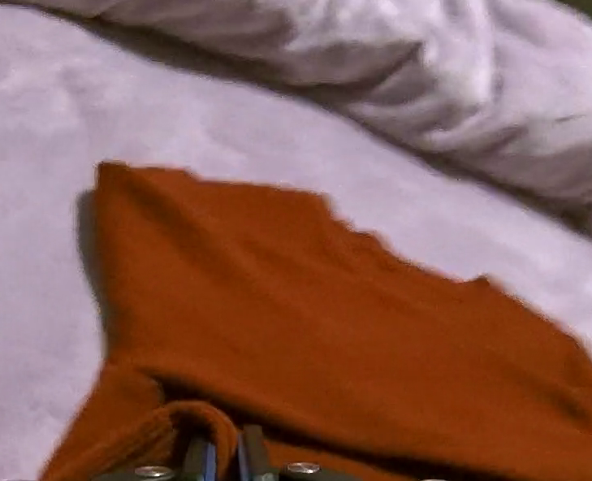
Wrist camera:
Operator: Estimate how far from the lens the point at x=74, y=201 is.
Robot: 0.339 m
Operator: Can you see whether the point at x=247, y=241 or the point at x=432, y=58 is farther from the camera?
Robot: The point at x=432, y=58
Operator: How far from the camera would you say the point at x=378, y=367 is?
Robot: 0.333 m
Operator: How much farther away does the point at x=93, y=77 sit than the point at x=480, y=375?
Robot: 0.074 m
Operator: Does the point at x=128, y=302 sit beyond the 0.2 m mark from the camera?
Robot: Yep
